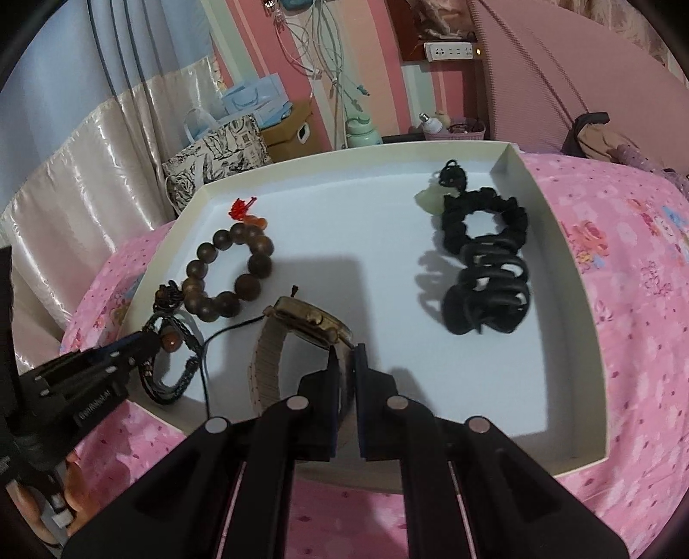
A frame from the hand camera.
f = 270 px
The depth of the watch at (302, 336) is 13.6 cm.
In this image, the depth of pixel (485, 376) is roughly 12.0 cm.
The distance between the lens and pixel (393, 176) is 22.9 cm.
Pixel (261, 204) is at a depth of 26.0 cm.
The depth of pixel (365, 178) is 23.6 cm.
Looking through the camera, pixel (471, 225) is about 17.7 cm away.
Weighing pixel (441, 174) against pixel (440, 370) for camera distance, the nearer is pixel (440, 370).
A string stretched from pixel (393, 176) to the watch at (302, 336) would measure 17.0 cm.
